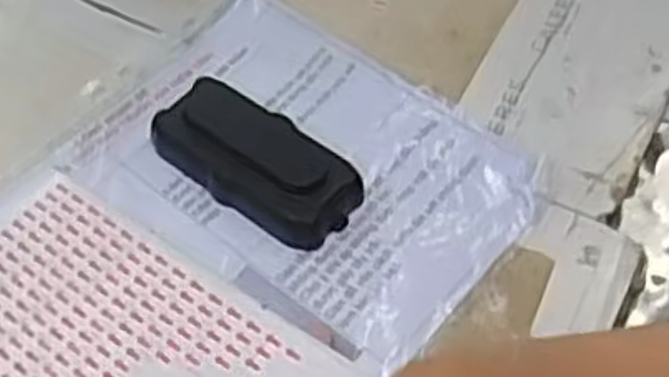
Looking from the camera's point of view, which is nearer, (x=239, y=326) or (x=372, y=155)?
(x=239, y=326)

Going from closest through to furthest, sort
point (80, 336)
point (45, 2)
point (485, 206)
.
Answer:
point (80, 336) → point (485, 206) → point (45, 2)

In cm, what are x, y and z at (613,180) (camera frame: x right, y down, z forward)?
(13.9, -0.5, 51.1)

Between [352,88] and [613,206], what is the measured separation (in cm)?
14.4

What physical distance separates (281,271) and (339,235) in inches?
1.31

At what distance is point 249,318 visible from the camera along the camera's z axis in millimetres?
449

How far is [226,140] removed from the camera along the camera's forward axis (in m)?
0.483

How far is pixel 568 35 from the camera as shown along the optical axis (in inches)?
22.23

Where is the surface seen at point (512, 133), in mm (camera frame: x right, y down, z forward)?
(92, -29, 525)

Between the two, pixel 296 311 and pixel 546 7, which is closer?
pixel 296 311

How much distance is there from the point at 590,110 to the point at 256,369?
0.230 meters

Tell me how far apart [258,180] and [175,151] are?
55 millimetres

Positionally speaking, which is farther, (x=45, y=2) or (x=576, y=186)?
(x=45, y=2)

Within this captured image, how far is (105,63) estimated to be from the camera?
549mm

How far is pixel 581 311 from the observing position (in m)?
0.468

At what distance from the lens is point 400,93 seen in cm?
53.1

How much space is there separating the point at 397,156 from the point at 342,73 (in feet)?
0.193

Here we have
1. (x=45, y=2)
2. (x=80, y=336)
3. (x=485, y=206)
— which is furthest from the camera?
(x=45, y=2)

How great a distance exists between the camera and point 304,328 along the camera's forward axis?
1.486 feet

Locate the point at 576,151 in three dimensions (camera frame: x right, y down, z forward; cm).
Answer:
(12.4, -1.9, 52.2)

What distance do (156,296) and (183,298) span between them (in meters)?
0.012

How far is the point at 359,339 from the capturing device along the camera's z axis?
0.450m

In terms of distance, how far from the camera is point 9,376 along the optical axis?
42.8 centimetres
